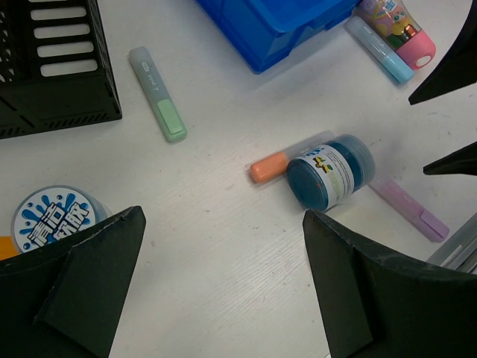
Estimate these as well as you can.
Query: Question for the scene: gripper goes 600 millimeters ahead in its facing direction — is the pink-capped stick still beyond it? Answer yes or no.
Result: no
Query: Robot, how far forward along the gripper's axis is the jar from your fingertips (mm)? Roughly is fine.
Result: About 108 millimeters.
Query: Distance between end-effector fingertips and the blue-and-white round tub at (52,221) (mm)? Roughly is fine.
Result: I estimate 156 millimeters.
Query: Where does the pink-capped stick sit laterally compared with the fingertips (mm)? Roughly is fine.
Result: My estimate is 232 millimeters right.
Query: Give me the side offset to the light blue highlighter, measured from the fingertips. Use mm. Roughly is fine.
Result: 204 millimeters right.
